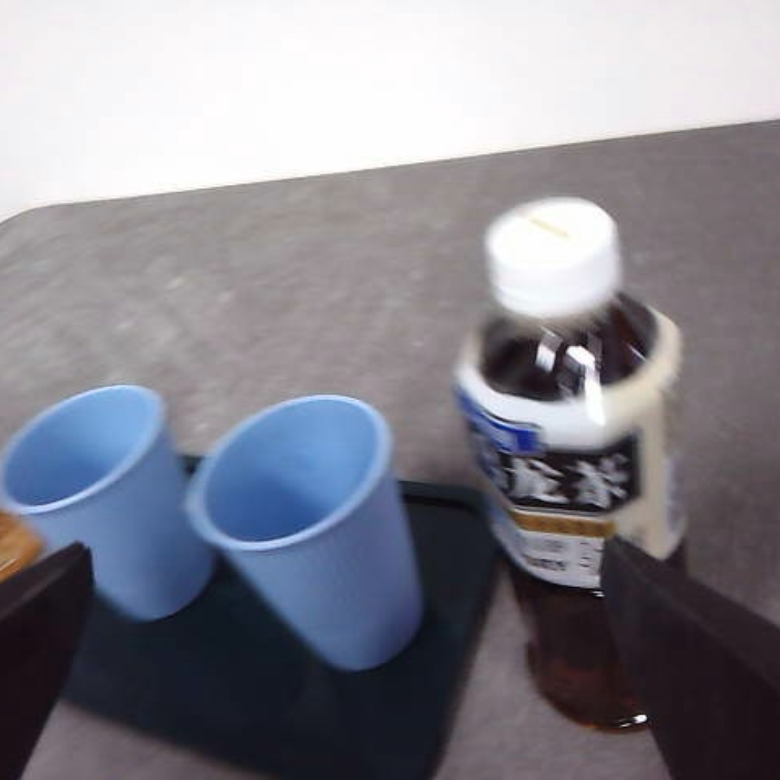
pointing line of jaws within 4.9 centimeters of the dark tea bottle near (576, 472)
no
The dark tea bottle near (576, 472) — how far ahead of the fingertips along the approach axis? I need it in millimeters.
68 millimeters
